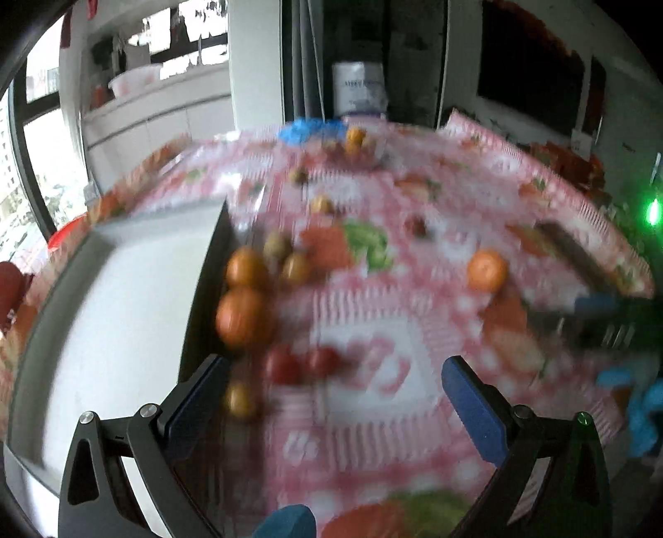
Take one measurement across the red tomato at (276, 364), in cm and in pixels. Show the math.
Physical size ≈ 2.0 cm
Edge pixels: (264, 364), (299, 364)
Size in pixels = 299 - 264 = 35 px
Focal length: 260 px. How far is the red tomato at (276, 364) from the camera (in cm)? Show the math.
Distance = focal length · physical size / size in pixels = 260 · 2.0 / 35 = 14.9 cm
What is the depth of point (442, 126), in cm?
159.8
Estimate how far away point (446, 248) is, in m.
0.238
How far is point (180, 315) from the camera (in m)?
0.174
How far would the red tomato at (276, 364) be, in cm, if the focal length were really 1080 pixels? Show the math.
Distance = focal length · physical size / size in pixels = 1080 · 2.0 / 35 = 61.7 cm
